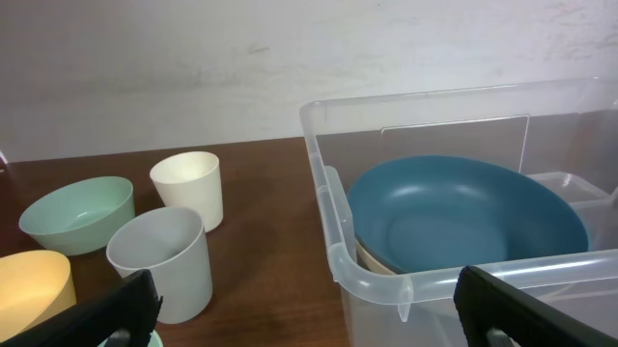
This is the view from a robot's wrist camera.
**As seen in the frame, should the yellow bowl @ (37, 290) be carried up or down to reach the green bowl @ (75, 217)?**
up

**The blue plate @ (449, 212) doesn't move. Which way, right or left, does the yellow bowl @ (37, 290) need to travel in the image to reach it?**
right

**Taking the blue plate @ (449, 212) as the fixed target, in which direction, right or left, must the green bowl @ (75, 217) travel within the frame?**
right

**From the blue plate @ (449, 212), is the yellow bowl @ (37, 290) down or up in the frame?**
down

